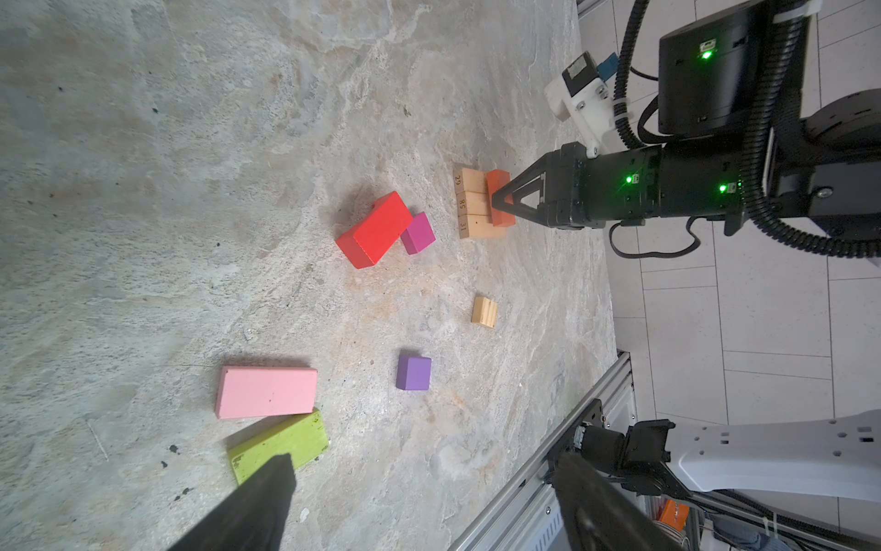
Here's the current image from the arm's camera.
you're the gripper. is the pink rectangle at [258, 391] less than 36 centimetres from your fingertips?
yes

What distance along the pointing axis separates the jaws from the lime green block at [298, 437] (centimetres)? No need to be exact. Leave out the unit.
9

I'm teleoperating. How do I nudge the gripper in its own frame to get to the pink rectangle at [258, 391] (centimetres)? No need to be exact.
left: 11, down: 6, forward: 10

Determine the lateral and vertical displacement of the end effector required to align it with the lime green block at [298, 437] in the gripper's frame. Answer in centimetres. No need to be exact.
left: 9, down: 10

